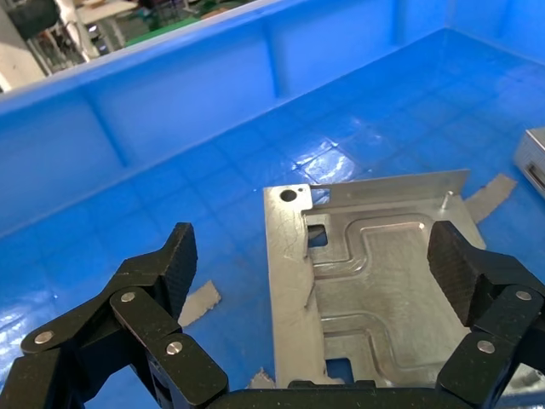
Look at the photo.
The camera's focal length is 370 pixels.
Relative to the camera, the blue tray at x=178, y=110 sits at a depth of 36.6 cm.
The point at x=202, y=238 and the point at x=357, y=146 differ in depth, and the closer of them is the point at x=202, y=238.
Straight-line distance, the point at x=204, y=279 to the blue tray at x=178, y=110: 17.4 cm.
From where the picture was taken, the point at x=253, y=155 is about 37.9 cm away.
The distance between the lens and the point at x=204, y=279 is 28.7 cm.
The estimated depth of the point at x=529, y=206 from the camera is 29.4 cm.
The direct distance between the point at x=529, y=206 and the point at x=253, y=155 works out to 25.0 cm.
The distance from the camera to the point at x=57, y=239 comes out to 33.4 cm.
